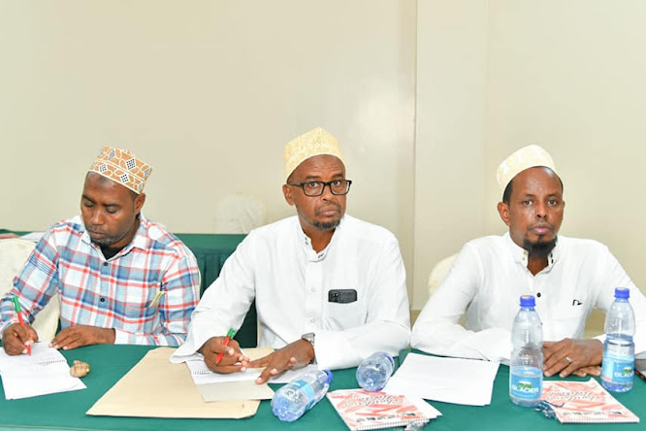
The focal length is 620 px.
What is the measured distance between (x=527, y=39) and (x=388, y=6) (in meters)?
1.24

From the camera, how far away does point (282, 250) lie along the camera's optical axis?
257cm

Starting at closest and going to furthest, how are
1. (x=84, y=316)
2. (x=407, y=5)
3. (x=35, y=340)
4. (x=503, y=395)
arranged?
(x=503, y=395) < (x=35, y=340) < (x=84, y=316) < (x=407, y=5)

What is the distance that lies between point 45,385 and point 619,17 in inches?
207

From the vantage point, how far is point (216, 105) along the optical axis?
5.72m

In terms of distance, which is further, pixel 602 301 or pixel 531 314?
pixel 602 301

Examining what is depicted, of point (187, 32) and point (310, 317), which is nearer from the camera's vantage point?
point (310, 317)

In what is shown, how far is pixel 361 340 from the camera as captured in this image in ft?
6.70

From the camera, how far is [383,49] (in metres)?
5.58

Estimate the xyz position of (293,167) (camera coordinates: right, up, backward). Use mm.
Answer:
(-117, 190, -2448)

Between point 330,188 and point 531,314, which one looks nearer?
point 531,314

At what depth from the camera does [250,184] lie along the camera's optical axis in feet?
19.0

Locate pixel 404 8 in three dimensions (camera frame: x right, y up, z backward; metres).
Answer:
(0.73, 1.84, -5.50)

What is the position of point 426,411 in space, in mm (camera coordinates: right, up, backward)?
(270, -511, -1616)

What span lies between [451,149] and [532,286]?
295cm

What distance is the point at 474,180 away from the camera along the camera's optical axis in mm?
5226

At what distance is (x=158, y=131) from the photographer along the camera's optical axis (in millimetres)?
5774

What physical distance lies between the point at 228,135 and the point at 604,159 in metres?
3.36

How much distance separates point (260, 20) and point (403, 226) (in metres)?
2.29

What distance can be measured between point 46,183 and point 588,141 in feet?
16.4

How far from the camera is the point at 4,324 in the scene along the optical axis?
233cm

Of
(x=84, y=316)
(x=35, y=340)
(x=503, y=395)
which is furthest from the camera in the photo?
(x=84, y=316)

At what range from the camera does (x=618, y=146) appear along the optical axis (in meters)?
5.37
